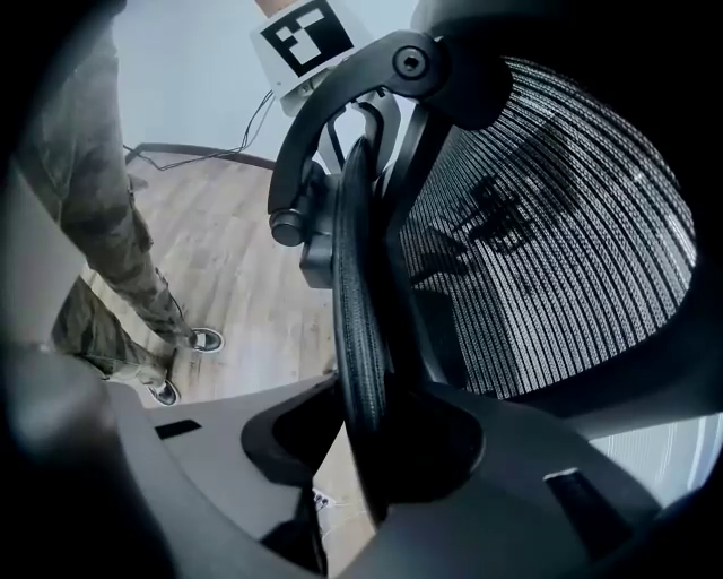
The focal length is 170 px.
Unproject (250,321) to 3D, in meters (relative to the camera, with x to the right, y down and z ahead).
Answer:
(-0.570, 0.170, 0.765)

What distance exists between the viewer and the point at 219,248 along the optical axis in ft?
2.698

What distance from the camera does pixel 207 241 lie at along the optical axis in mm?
796

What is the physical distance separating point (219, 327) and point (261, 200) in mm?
956

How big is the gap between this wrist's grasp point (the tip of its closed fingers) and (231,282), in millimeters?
985

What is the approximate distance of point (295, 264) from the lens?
1.026m

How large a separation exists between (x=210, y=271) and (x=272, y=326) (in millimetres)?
469

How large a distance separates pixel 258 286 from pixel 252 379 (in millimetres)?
480

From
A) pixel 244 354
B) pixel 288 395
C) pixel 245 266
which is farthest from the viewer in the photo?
pixel 245 266

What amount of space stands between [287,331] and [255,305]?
217 mm

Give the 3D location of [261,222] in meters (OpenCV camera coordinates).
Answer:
(-0.696, -0.453, 1.030)

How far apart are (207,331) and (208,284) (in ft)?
0.862

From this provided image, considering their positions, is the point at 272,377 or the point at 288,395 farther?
the point at 272,377

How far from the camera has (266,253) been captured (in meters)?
0.955

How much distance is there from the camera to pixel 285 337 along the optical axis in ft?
2.689

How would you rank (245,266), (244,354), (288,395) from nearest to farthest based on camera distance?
(288,395) < (244,354) < (245,266)

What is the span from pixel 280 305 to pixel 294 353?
0.265m

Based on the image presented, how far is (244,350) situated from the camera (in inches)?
27.48

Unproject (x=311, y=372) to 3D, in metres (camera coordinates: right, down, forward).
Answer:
(-0.265, 0.433, 0.803)

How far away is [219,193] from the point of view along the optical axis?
0.949 meters

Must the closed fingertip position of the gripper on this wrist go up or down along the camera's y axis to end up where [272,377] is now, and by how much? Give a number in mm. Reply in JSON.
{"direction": "down", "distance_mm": 373}

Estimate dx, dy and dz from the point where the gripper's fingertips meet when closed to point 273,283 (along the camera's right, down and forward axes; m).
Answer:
(-0.500, -0.081, 0.802)

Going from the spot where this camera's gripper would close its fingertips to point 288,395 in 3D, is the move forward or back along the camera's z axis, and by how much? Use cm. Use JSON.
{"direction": "back", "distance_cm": 4.0}

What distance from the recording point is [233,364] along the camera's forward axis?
64.4cm

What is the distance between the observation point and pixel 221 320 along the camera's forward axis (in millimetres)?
695

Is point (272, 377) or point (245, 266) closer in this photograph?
point (272, 377)
